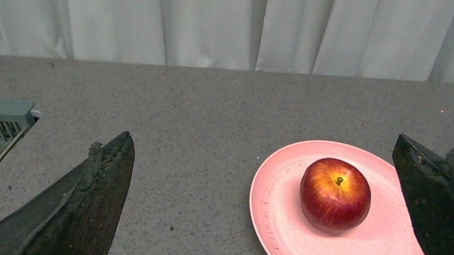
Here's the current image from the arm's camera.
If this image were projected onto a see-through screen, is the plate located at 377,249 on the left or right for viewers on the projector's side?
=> Right.
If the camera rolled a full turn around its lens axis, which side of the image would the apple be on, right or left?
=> Right.
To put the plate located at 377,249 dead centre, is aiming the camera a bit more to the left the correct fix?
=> No.
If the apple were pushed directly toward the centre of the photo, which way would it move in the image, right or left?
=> Left.
